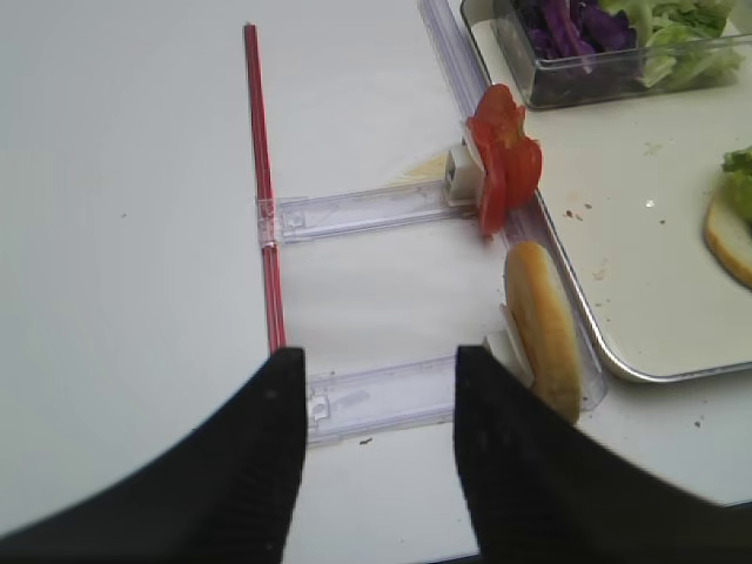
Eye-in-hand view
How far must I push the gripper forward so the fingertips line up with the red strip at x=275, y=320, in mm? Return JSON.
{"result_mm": 222}

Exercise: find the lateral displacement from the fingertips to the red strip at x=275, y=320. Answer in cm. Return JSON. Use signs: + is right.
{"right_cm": -6}

